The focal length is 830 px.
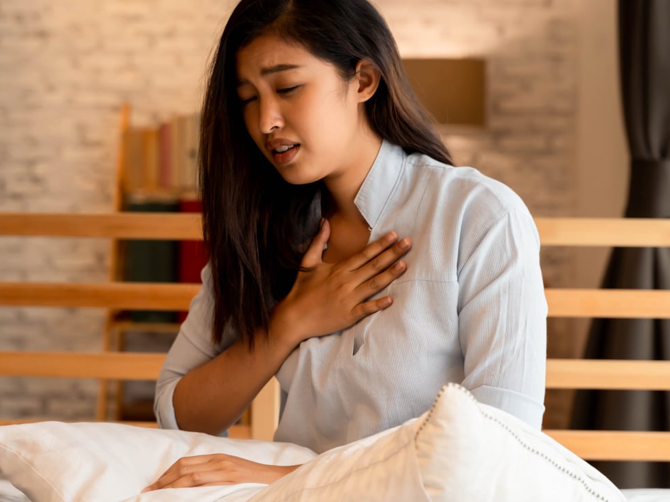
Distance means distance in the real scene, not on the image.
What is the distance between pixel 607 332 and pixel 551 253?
1.08 metres

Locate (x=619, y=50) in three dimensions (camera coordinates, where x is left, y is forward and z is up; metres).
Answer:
(-0.96, 2.83, 0.68)

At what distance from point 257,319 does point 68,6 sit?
291cm

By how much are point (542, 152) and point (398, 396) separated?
9.14 ft

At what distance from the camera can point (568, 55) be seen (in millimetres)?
3751

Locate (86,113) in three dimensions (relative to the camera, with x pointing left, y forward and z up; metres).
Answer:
(1.14, 3.77, 0.63)

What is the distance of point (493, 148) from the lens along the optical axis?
3.75m

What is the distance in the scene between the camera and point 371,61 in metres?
1.26

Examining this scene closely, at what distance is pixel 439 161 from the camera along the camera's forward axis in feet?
4.41

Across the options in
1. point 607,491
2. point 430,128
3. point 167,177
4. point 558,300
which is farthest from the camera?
point 167,177

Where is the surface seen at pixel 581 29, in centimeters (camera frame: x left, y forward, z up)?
(-108, 367, 97)

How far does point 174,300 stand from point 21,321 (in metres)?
2.11

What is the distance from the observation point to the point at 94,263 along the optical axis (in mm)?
3796

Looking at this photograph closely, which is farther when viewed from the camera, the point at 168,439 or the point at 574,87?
the point at 574,87

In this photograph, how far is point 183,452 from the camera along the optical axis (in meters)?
1.11

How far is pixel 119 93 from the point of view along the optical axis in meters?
3.77

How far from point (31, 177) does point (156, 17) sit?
0.94 meters

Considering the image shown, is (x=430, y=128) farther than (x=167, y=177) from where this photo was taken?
No

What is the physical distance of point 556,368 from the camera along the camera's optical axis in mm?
1902

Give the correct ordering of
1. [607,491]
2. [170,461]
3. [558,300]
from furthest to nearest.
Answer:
[558,300], [170,461], [607,491]

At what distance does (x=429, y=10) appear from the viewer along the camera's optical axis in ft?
12.3

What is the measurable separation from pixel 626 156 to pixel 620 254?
70cm

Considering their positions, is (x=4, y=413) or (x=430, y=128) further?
(x=4, y=413)
